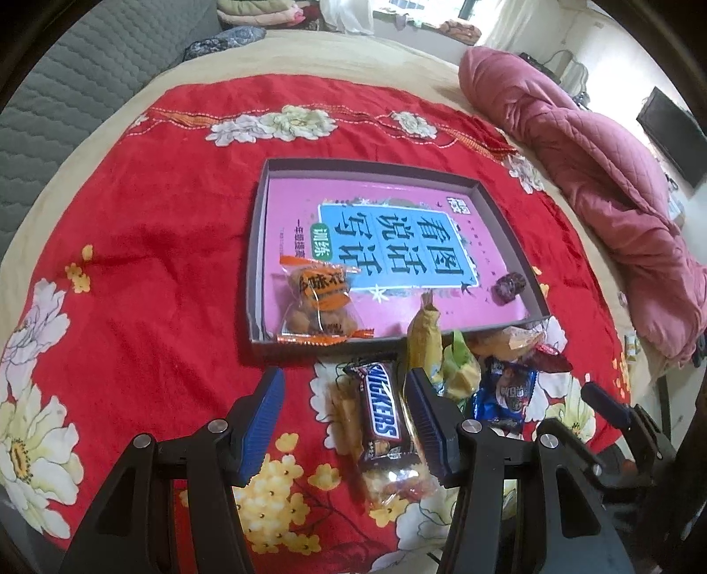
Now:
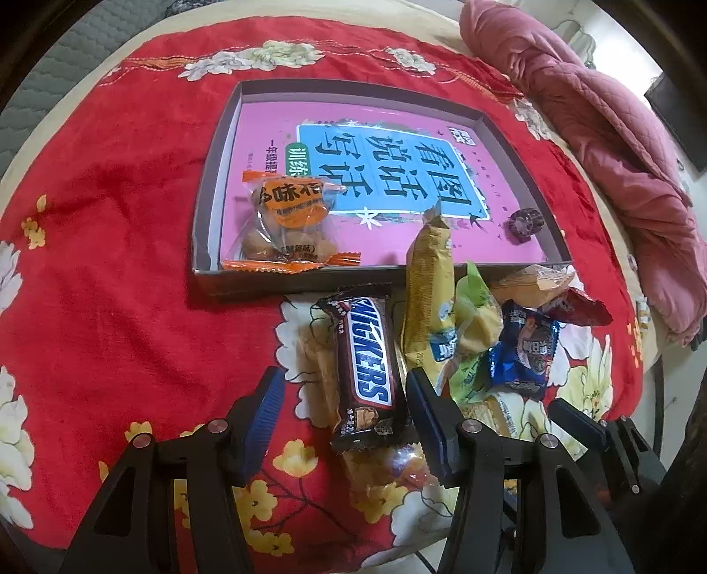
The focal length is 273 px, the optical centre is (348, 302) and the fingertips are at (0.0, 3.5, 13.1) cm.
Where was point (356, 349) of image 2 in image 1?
[373, 401]
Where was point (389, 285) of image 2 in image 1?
[395, 353]
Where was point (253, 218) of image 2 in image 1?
[296, 302]
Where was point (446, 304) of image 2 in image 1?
[435, 365]
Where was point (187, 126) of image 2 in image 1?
[223, 199]
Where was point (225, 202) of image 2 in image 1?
[264, 277]
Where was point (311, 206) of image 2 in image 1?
[338, 294]
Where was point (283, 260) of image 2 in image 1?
[318, 335]
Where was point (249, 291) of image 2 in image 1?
[288, 353]
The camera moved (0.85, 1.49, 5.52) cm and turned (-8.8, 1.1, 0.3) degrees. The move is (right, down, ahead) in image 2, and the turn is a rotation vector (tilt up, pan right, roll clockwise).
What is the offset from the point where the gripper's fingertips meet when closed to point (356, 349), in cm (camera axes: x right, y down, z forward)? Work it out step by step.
Match in image 1: (373, 401)
Lens distortion: too large to triangulate
Depth by eye ≈ 12.0 cm
Right of the camera = (x - centre x) × depth / focal length = (356 - 348) × 12.0 / 273 = 0.4 cm
Down from the camera = (y - centre y) × depth / focal length = (349 - 302) × 12.0 / 273 = 2.1 cm
Offset = (right, down, depth) - fingertips = (0.4, 2.1, 12.0) - (0.0, 3.5, 13.1) = (0.4, -1.4, -1.1) cm
Between the fingers? maybe
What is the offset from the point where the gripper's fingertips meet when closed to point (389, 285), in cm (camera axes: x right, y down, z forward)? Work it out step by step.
Match in image 1: (395, 353)
Lens distortion: small
Corrected for the turn = (395, 353) rotated by (8.8, -1.1, -0.3) degrees = (389, 310)
Disparity in y = 310 - 285 = 25 px
Pixels from centre = 310 - 302 = 8 px
Depth = (focal length × move down - pixels from centre × move ahead) / disparity = (273 × 1.49 - 8 × 5.52) / 25 = (406.77 - 44.16) / 25 = 362.61 / 25 = 14.5 cm
Right of the camera = (x - centre x) × depth / focal length = (389 - 348) × 14.5 / 273 = 2.2 cm
Down from the camera = (y - centre y) × depth / focal length = (285 - 302) × 14.5 / 273 = -0.9 cm
Offset = (right, down, depth) - fingertips = (2.2, -0.9, 14.5) - (0.0, 3.5, 13.1) = (2.2, -4.4, 1.4) cm
Between the fingers? no
